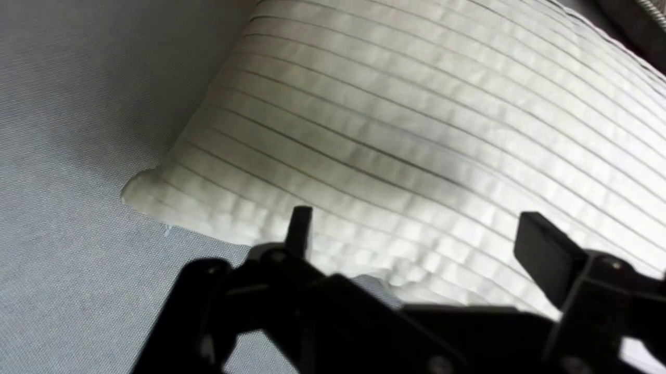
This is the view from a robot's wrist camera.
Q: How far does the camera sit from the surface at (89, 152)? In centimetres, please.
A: about 29.7 centimetres
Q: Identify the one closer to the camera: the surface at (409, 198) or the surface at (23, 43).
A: the surface at (409, 198)
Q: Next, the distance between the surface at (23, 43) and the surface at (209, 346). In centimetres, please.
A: about 34.9 centimetres
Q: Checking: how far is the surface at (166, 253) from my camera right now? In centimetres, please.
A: about 29.3 centimetres
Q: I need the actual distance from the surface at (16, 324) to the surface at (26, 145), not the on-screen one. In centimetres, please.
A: about 13.0 centimetres
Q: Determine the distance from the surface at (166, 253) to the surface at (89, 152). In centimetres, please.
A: about 9.9 centimetres
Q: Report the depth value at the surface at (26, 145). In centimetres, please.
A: about 28.9 centimetres
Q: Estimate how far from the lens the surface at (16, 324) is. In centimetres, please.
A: about 26.2 centimetres
